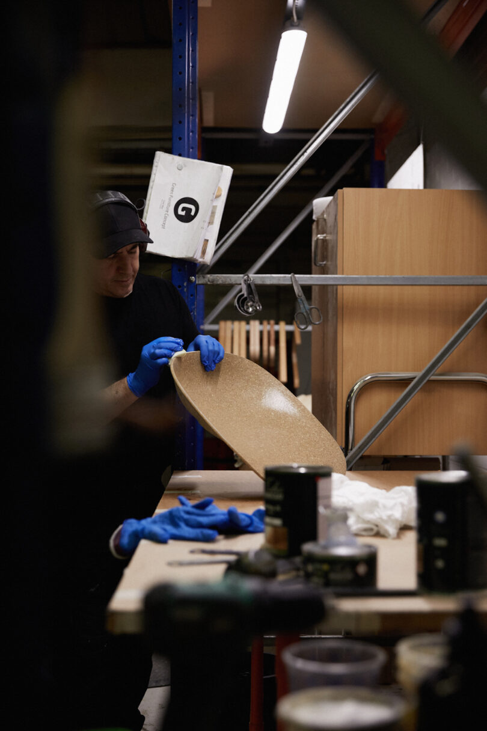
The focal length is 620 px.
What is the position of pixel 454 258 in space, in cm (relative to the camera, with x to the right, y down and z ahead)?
(81, -41, 236)

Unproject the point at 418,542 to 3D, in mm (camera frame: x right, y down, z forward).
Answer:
(240, 244, 849)

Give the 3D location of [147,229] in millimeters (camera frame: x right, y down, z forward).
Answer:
(-347, -488, 2219)

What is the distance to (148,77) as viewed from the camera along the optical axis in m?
4.81

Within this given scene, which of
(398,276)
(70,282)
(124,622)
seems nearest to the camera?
(124,622)

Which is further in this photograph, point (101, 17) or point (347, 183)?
point (347, 183)

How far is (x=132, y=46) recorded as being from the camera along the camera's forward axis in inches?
183

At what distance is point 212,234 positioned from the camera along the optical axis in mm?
2324

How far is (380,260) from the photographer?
235 cm

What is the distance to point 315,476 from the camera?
97 centimetres

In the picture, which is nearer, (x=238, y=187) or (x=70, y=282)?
(x=70, y=282)

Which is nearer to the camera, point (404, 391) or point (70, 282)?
point (70, 282)

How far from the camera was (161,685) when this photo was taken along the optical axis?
2.59 meters

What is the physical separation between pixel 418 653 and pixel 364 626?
4.8 inches

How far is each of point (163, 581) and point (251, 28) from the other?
3.36 meters

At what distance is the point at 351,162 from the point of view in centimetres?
462

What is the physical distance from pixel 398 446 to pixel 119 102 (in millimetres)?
3911

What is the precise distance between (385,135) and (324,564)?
4.05 m

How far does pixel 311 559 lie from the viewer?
87 cm

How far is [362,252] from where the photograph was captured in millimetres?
2348

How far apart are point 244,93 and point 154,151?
152 cm

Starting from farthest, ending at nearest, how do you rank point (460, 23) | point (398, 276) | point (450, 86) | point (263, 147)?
1. point (263, 147)
2. point (460, 23)
3. point (398, 276)
4. point (450, 86)

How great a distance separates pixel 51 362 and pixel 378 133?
3.96 meters
